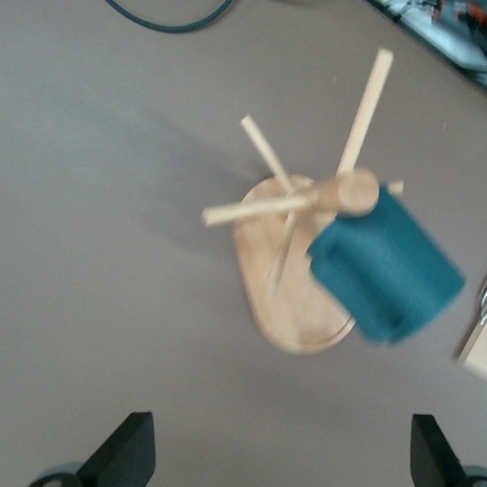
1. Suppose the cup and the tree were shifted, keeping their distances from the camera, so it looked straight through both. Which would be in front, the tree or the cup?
The cup.
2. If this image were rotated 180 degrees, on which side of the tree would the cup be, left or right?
Left.
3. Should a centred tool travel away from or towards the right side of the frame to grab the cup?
Towards.
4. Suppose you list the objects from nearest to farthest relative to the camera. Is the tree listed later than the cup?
Yes.
